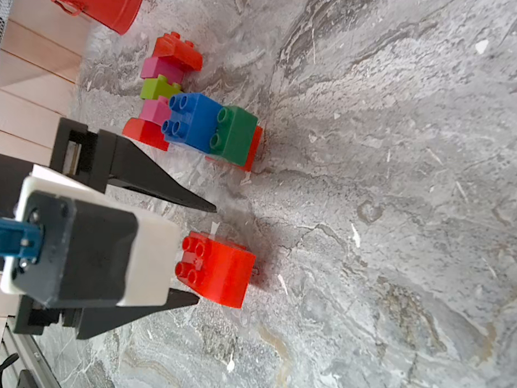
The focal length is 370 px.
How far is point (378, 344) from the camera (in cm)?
18.0
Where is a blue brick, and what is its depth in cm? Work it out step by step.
Pixel: (191, 125)
Edges: (185, 144), (198, 93)
Apparent size = sqrt((198 - 185)**2 + (144 - 93)**2) = 53 px
True size ~ 3.2 cm
Distance from the camera = focal length * true size / apparent size = 370 * 3.2 / 53 = 22.3 cm
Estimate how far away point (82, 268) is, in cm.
11.0
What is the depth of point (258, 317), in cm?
24.3
